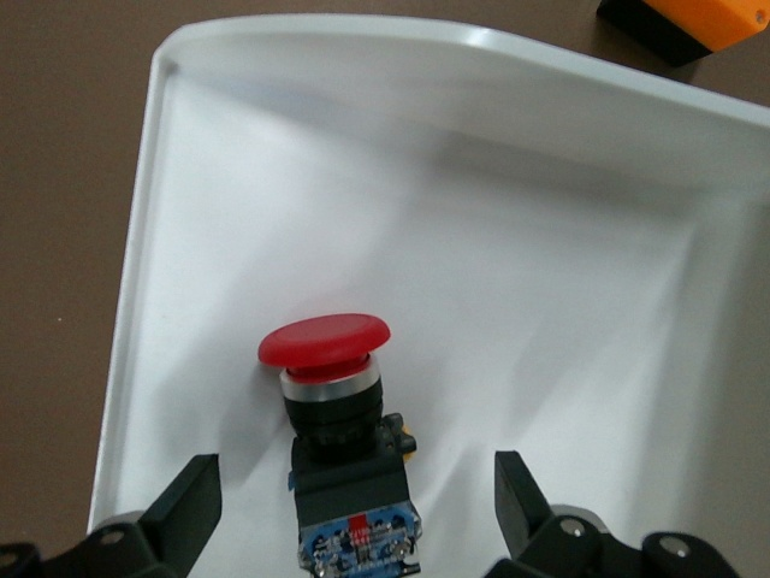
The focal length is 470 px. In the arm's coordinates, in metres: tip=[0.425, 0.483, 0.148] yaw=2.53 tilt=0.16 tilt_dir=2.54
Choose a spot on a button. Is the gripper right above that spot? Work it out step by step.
Button: pixel (331, 397)
Going straight down, the gripper lands at: (357, 460)
Error right in the image ≈ -0.010 m
Error up in the image ≈ 0.035 m
Image right, in the arm's axes = (cos(yaw), sin(yaw)) = (cos(2.53), sin(2.53)) = (-0.819, 0.574)
Image up, in the arm's axes = (-sin(yaw), cos(yaw)) = (-0.574, -0.819)
Move = error right * image right + error up * image up = -0.010 * (-0.819, 0.574) + 0.035 * (-0.574, -0.819) = (-0.012, -0.034) m
Goal = tip + move = (0.425, 0.483) + (-0.012, -0.034) = (0.413, 0.449) m
Length of the move = sqrt((-0.012)^2 + (-0.034)^2) = 0.036 m
Lined up (within 0.02 m)? 0.036 >= 0.02, so no
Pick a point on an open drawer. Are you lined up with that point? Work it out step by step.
Open drawer: pixel (578, 301)
Going straight down, the gripper lands at: (357, 460)
Error right in the image ≈ 0.085 m
Error up in the image ≈ 0.053 m
Image right, in the arm's axes = (cos(yaw), sin(yaw)) = (cos(2.53), sin(2.53)) = (-0.819, 0.574)
Image up, in the arm's axes = (-sin(yaw), cos(yaw)) = (-0.574, -0.819)
Move = error right * image right + error up * image up = 0.085 * (-0.819, 0.574) + 0.053 * (-0.574, -0.819) = (-0.100, 0.005) m
Goal = tip + move = (0.425, 0.483) + (-0.100, 0.005) = (0.325, 0.488) m
Length of the move = sqrt((-0.100)^2 + 0.005^2) = 0.100 m
Lined up (within 0.02 m)? 0.100 >= 0.02, so no
